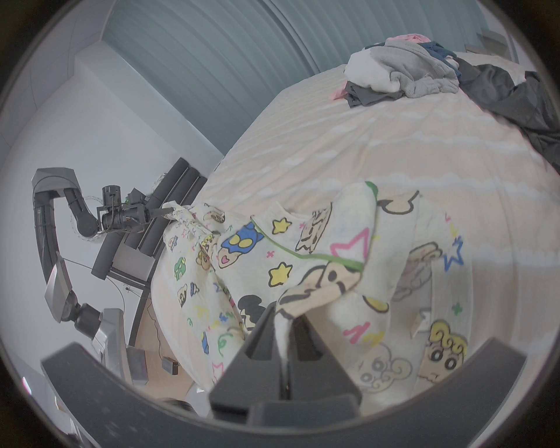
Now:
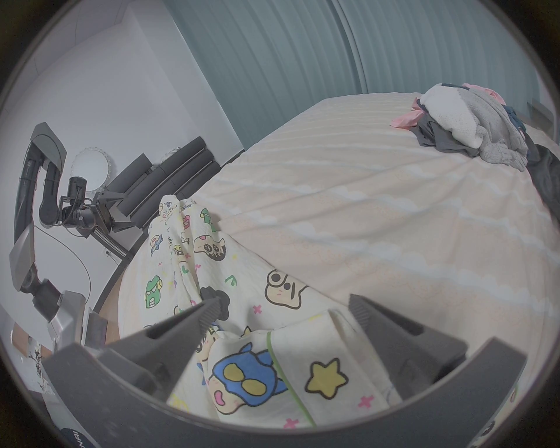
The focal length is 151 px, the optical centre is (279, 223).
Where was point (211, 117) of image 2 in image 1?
[186, 137]
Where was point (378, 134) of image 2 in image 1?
[318, 110]
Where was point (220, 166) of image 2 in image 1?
[207, 178]
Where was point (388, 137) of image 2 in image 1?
[326, 110]
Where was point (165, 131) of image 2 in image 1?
[148, 162]
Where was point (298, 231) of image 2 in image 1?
[263, 194]
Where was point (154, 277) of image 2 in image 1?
[178, 260]
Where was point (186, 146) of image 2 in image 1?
[171, 170]
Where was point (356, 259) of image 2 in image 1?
[295, 195]
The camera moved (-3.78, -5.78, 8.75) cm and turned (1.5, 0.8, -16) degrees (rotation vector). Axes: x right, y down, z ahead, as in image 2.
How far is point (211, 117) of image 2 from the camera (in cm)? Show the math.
Same point in image 1: (186, 137)
Lens distortion: too large to triangulate
Depth ≈ 153.8 cm
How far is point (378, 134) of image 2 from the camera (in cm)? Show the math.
Same point in image 1: (318, 110)
Lens distortion: too large to triangulate
Depth ≈ 26.8 cm
